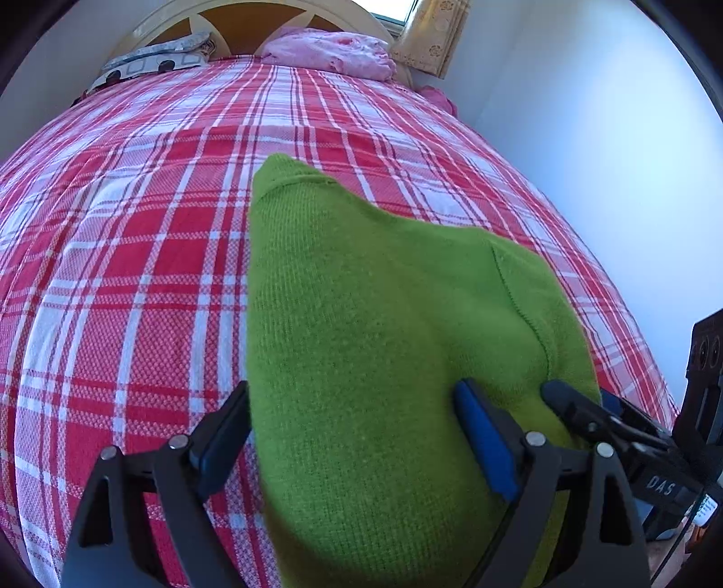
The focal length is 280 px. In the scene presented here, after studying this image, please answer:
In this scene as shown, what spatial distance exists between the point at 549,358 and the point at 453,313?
0.063m

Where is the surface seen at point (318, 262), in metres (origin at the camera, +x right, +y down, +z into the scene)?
(-0.013, -0.018, 0.105)

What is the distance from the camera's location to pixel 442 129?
50.0 centimetres

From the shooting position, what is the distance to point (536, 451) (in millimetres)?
60

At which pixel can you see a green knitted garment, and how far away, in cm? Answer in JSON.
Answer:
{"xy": [375, 326], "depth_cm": 9.7}

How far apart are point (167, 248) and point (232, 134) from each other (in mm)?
183

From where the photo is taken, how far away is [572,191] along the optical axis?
101.2 cm

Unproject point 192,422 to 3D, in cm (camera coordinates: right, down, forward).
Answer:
(-6.9, 5.0, 9.6)

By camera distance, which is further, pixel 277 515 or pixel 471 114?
pixel 471 114

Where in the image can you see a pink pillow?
(330, 52)

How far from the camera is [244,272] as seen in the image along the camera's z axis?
0.151 meters

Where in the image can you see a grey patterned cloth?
(167, 47)

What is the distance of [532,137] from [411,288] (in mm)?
1807

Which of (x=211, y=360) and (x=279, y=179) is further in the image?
(x=279, y=179)

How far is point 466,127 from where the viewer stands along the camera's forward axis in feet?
2.131

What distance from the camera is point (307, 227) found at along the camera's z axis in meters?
0.115

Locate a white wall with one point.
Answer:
(610, 158)

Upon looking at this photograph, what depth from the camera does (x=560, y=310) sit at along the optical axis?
0.142 metres

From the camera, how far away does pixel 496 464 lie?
68 millimetres

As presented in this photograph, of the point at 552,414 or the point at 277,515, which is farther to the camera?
the point at 552,414
